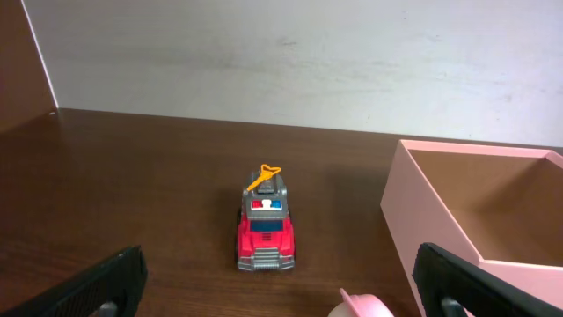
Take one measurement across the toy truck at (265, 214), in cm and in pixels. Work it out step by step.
Real span ~ 10.8 cm
Edges: (265, 165), (265, 269)
Span in the image = 269 - 165 = 104 px
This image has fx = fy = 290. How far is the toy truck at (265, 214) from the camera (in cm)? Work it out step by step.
Depth = focal length * real span / span in the image = 290 * 10.8 / 104 = 30.1 cm
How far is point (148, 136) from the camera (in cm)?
55.4
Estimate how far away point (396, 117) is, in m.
0.609
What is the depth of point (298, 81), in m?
0.589
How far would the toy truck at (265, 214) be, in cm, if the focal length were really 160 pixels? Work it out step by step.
Depth = focal length * real span / span in the image = 160 * 10.8 / 104 = 16.6 cm
